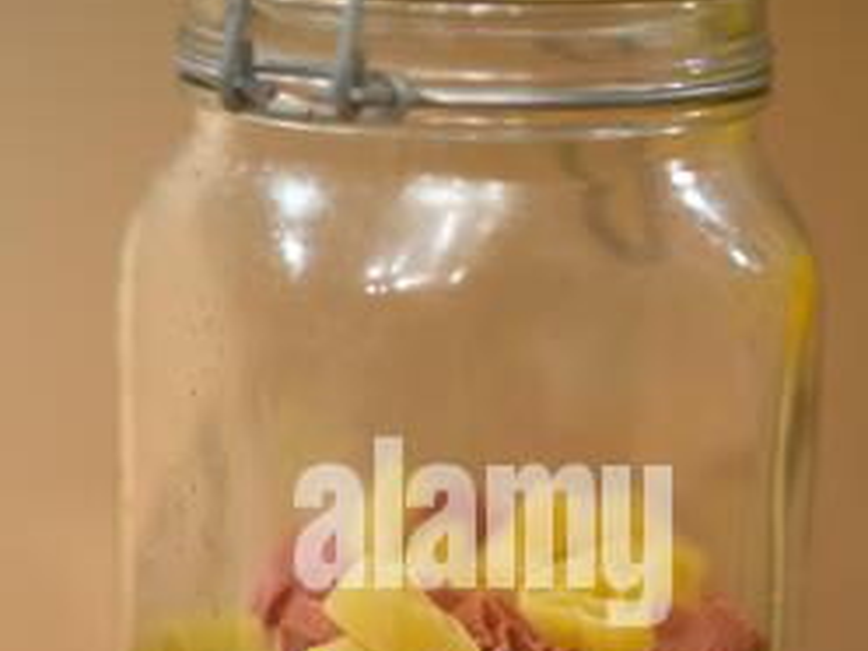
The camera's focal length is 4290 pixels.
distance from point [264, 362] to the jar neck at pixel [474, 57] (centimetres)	6.1
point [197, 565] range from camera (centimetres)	70.2
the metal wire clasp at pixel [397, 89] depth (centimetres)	65.1
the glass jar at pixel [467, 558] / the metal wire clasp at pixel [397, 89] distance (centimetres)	7.7
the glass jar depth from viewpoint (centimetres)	67.8
